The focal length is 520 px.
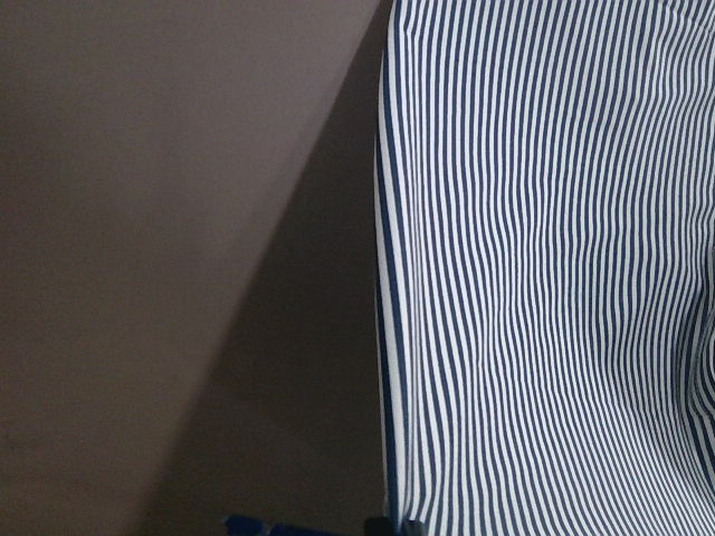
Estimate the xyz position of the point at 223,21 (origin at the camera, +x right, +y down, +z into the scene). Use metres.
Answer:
(-0.066, -0.122, 0.254)

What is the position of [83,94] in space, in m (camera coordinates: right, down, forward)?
(-0.126, -0.081, 0.238)

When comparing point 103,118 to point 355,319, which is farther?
point 355,319

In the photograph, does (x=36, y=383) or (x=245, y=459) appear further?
(x=245, y=459)

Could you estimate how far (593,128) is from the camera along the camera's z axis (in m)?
0.306

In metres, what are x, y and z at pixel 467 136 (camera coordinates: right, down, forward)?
(0.058, -0.072, 0.277)

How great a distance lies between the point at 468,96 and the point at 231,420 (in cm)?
21.1

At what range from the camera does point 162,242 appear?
25.3 centimetres

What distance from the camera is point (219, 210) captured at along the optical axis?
0.259 metres

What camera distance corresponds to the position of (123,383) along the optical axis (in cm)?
25.3

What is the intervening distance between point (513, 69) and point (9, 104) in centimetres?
24.9

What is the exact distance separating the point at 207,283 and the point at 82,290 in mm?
57

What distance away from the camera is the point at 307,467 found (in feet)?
0.922

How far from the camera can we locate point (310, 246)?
272mm

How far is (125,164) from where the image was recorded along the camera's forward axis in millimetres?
245

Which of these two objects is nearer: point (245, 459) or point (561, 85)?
point (245, 459)

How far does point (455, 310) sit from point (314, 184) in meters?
0.098

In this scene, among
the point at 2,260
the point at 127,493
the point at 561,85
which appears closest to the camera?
the point at 2,260

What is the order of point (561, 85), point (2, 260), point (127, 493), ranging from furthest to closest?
point (561, 85), point (127, 493), point (2, 260)

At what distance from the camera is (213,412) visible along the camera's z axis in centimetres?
26.7

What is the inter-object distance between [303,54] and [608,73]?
0.176 meters

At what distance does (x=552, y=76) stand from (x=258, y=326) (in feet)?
0.700

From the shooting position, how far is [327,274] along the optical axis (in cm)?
27.6
